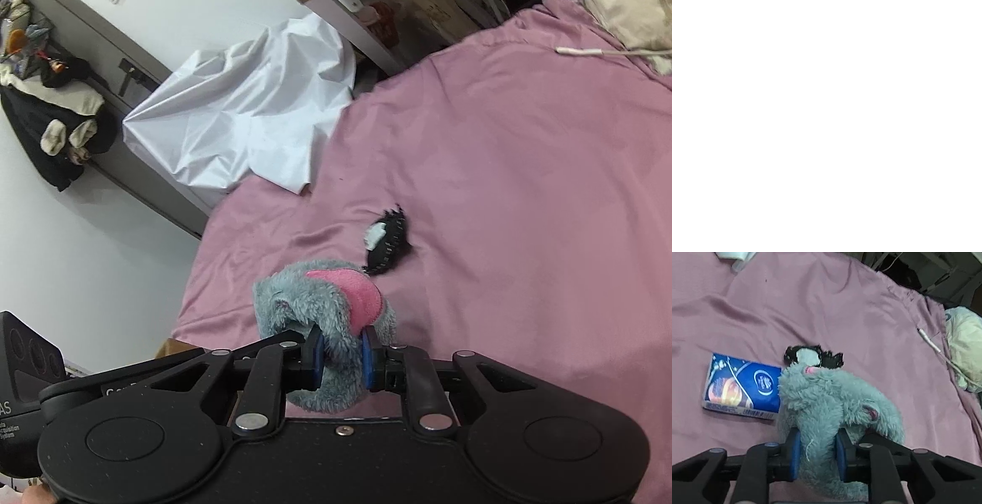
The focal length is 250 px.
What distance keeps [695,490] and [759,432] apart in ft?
0.551

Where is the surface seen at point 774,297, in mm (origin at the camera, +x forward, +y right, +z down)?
(334, -73, -112)

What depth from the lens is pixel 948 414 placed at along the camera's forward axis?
409 millimetres

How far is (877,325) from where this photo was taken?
1.401 ft

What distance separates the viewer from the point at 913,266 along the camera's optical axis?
1025 mm

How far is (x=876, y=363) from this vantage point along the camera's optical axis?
0.371 metres

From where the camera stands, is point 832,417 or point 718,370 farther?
point 718,370

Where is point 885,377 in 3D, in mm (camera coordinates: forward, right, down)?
(368, 87, 0)

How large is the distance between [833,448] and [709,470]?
0.243ft

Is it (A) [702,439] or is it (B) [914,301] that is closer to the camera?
(A) [702,439]

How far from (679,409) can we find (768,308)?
0.180 m

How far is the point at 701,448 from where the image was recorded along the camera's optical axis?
0.636 ft

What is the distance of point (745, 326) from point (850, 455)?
0.228 meters

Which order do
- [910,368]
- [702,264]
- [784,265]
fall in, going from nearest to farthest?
[702,264] → [784,265] → [910,368]

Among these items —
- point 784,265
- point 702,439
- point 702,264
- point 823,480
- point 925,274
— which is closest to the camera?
point 823,480

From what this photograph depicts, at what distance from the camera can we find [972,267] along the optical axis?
104.6 centimetres

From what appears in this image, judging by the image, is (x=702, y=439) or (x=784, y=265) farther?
(x=784, y=265)

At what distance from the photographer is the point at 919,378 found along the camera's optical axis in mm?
423

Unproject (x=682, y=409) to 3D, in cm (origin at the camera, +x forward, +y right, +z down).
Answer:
(20.1, -13.1, 2.9)

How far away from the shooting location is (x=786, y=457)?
10.1 centimetres

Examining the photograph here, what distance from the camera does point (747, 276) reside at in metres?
0.320

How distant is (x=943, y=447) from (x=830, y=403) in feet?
0.953

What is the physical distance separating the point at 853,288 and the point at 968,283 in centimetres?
104.8
